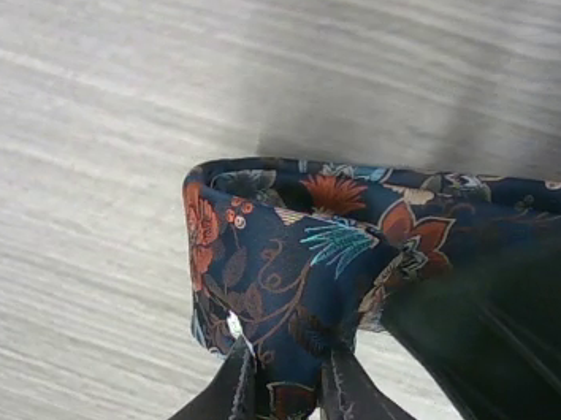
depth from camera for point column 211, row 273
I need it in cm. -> 15.1
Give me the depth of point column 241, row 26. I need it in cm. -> 20.5
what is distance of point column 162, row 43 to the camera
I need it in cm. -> 21.2
